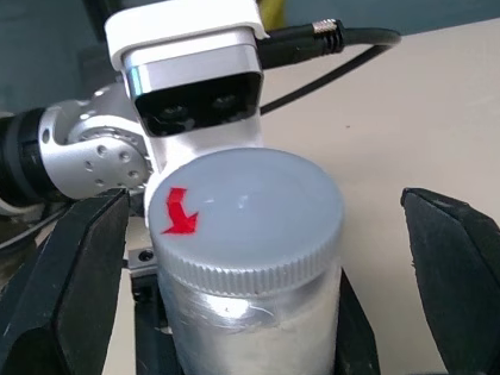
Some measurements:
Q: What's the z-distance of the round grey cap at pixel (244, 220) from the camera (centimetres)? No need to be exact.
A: 12cm
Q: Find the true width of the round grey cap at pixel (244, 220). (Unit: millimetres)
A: 49mm
